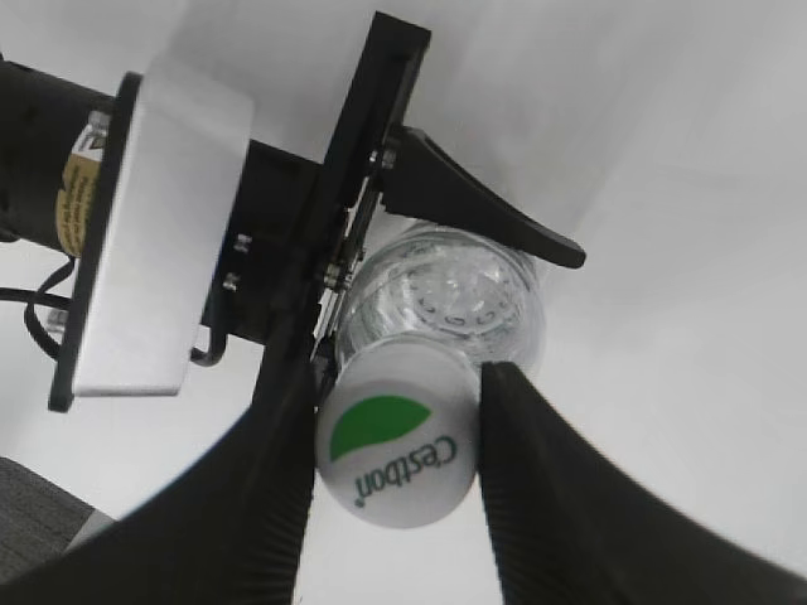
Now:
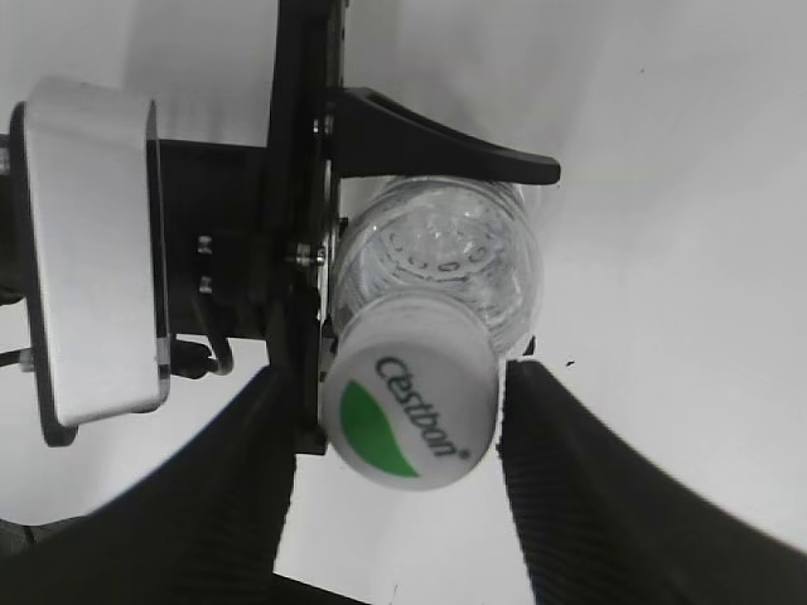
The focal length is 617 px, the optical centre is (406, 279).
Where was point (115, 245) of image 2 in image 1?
[187, 236]
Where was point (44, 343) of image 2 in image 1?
[86, 309]
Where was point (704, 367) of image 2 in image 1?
[649, 464]
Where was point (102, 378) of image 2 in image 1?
[131, 358]
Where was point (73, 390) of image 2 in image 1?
[99, 362]
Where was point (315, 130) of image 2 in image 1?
[372, 160]
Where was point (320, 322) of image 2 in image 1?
[317, 339]
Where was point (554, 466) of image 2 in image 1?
on the gripper
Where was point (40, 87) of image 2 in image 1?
[158, 66]
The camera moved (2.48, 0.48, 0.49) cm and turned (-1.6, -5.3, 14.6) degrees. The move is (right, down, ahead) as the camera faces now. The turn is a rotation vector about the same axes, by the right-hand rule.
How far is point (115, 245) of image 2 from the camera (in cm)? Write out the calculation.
Match in image 1: (187, 236)
Lens distortion: small
Corrected for the turn = (187, 236) rotated by (1.6, 5.3, -14.6) degrees = (243, 268)
Shift in x = 243 - 115 = 128 px
Pixels from centre = 243 - 406 = -163 px
Depth = (focal length * move right - pixels from centre * move ahead) / shift = (617 * 2.48 - (-163) * 0.49) / 128 = (1530.16 - (-79.87)) / 128 = 1610.03 / 128 = 12.6 cm
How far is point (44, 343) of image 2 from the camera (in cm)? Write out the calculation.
Match in image 1: (86, 309)
Lens distortion: small
Corrected for the turn = (86, 309) rotated by (1.6, 5.3, -14.6) degrees = (170, 360)
Shift in x = 170 - 44 = 126 px
Pixels from centre = 170 - 406 = -236 px
Depth = (focal length * move right - pixels from centre * move ahead) / shift = (617 * 2.48 - (-236) * 0.49) / 126 = (1530.16 - (-115.64)) / 126 = 1645.8 / 126 = 13.1 cm
